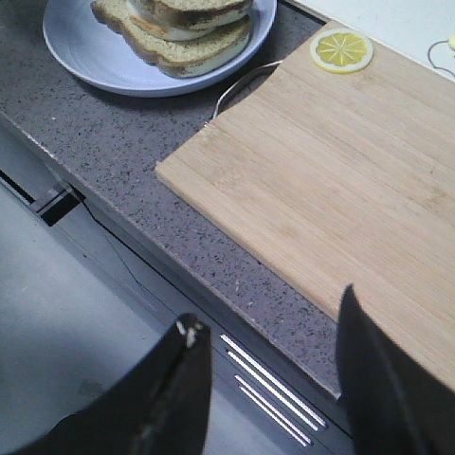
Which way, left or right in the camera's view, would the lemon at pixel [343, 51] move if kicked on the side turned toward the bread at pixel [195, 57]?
Right.
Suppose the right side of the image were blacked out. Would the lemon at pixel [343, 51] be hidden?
Yes.
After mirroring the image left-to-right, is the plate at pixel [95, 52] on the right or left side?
Right.
